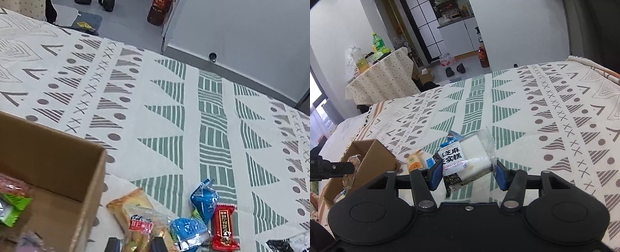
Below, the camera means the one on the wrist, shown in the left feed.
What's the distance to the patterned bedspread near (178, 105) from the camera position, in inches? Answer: 20.5 inches
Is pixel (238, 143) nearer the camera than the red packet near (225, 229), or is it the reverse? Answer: The red packet near (225, 229)
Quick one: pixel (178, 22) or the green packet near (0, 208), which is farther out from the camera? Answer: Pixel (178, 22)
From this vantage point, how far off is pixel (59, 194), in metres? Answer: 0.289 metres
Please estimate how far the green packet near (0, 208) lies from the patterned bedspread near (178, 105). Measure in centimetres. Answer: 36.9 centimetres
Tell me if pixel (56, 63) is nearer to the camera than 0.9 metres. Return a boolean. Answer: True
